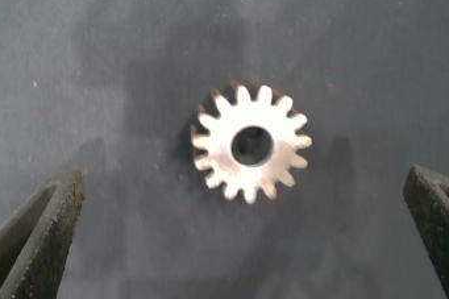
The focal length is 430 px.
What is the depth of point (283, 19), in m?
0.16
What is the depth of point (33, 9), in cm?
15.5
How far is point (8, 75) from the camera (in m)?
0.16
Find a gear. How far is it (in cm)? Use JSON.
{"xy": [256, 119], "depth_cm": 15.0}
